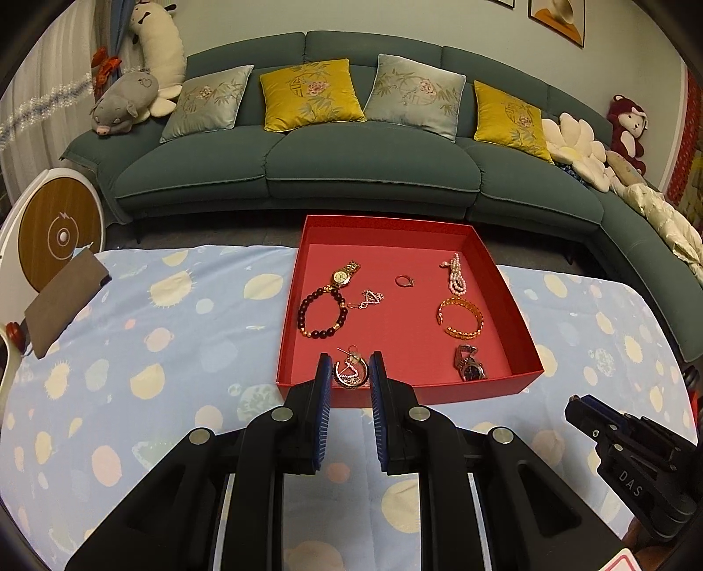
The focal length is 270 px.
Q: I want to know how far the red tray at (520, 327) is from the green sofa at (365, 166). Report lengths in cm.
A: Approx. 68 cm.
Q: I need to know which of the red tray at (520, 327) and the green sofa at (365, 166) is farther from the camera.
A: The green sofa.
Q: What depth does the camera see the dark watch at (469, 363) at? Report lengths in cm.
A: Approx. 25 cm.
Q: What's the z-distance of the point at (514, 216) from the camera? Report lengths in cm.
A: Approx. 84 cm.
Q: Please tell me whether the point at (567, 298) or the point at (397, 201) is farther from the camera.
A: The point at (397, 201).
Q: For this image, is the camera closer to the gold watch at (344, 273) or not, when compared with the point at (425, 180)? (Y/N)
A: Y.
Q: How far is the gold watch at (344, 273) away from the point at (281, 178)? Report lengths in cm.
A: Approx. 59 cm.
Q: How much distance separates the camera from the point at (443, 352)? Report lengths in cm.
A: Approx. 27 cm.
